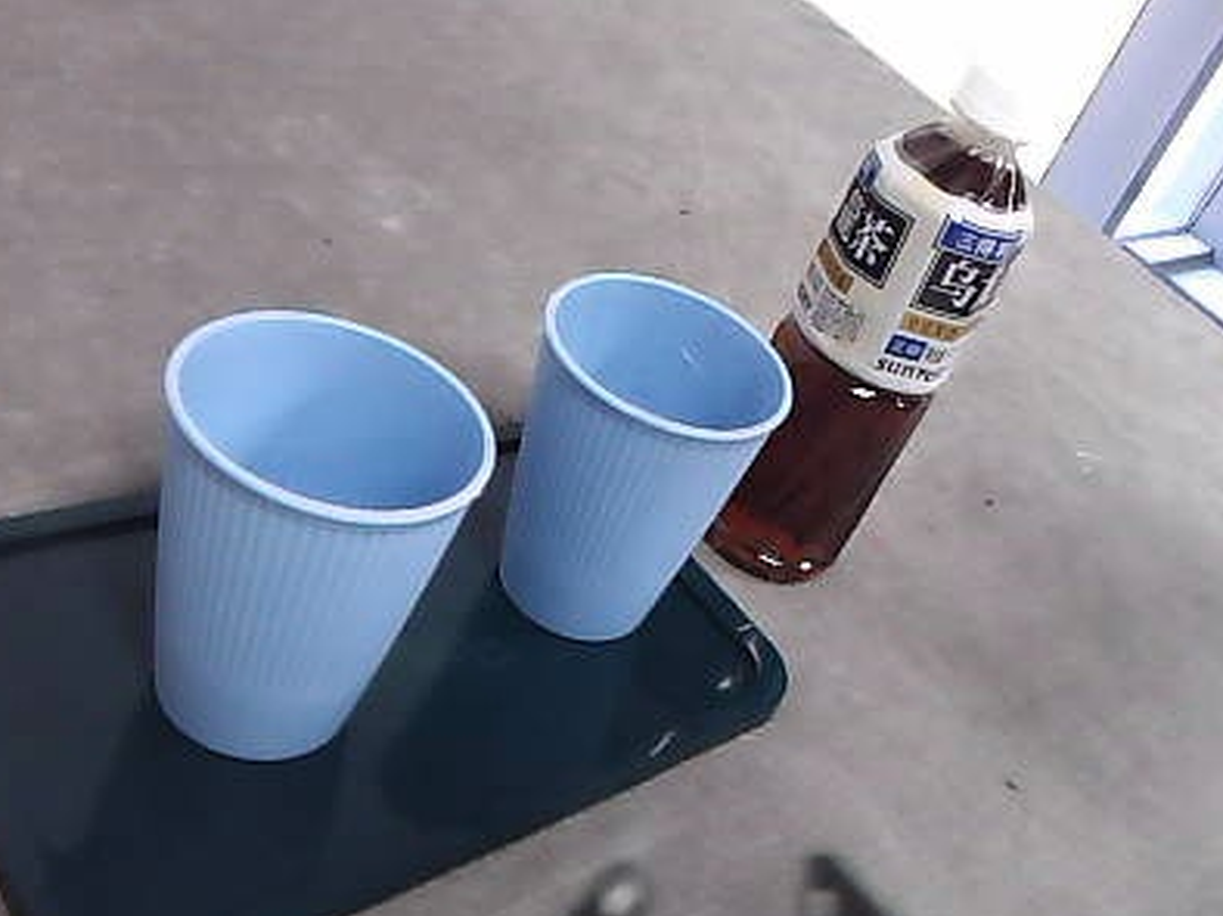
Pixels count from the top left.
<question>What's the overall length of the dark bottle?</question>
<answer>20.5 cm</answer>
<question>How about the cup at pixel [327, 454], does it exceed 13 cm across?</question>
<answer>nope</answer>
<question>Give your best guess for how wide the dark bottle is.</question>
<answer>6.1 cm</answer>
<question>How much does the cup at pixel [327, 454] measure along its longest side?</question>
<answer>12.3 cm</answer>
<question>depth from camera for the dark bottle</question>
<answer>46.5 cm</answer>
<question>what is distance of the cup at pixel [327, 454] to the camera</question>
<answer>40.9 cm</answer>
